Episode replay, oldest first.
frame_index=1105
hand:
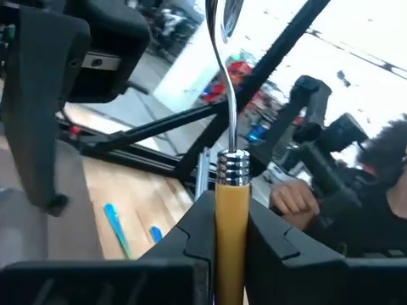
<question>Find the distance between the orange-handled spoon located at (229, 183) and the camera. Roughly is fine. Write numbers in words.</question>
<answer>Eighty millimetres.</answer>
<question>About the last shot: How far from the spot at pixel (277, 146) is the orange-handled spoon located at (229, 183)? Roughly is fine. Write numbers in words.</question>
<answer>Seven hundred eighty-seven millimetres.</answer>
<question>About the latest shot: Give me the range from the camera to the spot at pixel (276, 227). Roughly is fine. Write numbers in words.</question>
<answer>Seventy-four millimetres.</answer>
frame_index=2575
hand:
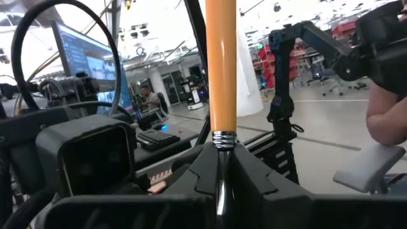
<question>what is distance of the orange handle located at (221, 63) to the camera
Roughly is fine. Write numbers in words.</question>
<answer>Ninety-four millimetres.</answer>
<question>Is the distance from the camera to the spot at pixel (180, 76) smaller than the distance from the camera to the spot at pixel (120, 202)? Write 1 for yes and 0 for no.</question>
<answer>0</answer>
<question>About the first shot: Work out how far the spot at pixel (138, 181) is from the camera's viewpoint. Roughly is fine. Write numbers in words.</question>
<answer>Five hundred forty-two millimetres.</answer>
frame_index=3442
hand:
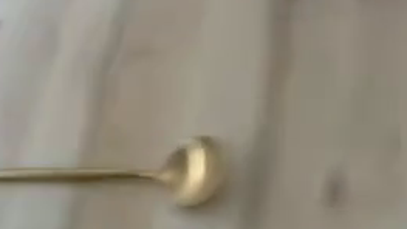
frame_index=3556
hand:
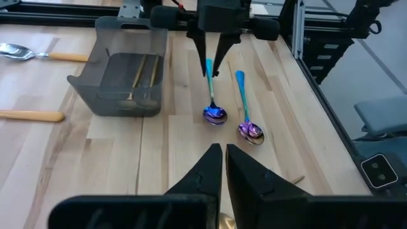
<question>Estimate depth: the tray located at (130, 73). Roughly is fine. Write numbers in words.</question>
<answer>Four hundred twenty-nine millimetres.</answer>
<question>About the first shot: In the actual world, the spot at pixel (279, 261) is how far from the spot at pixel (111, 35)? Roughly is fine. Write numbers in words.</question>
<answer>One hundred forty millimetres.</answer>
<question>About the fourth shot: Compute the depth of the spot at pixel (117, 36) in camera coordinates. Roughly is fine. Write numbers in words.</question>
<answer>Four hundred forty-eight millimetres.</answer>
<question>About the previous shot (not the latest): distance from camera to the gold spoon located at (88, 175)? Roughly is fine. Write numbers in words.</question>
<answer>Two hundred eighty-nine millimetres.</answer>
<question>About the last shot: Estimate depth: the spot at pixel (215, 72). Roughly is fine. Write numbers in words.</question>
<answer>Three hundred fifty-four millimetres.</answer>
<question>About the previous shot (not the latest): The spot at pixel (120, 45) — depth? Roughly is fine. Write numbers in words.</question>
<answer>Three hundred twenty-two millimetres.</answer>
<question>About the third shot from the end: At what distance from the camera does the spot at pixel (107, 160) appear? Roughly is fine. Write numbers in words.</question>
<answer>One hundred fifty millimetres.</answer>
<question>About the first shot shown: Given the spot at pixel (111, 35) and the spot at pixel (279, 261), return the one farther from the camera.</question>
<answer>The spot at pixel (111, 35).</answer>
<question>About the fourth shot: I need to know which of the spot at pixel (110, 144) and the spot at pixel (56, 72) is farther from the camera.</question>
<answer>The spot at pixel (56, 72).</answer>
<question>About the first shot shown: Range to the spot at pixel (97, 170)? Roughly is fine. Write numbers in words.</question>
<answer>Four hundred eighty millimetres.</answer>
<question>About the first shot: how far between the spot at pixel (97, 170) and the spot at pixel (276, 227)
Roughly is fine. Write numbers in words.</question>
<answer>Four hundred fifty-five millimetres.</answer>
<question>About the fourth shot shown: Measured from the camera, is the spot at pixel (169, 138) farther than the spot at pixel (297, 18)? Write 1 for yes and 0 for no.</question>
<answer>0</answer>
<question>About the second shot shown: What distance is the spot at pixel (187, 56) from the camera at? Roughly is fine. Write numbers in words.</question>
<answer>Five thousand five hundred seventy-eight millimetres.</answer>
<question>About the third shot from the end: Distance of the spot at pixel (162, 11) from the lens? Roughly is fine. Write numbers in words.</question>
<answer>Five thousand three hundred eighteen millimetres.</answer>
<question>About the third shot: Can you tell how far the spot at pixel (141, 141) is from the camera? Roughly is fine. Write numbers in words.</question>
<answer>Two hundred ninety-two millimetres.</answer>
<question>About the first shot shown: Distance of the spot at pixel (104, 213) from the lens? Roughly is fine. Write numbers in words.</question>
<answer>Four hundred five millimetres.</answer>
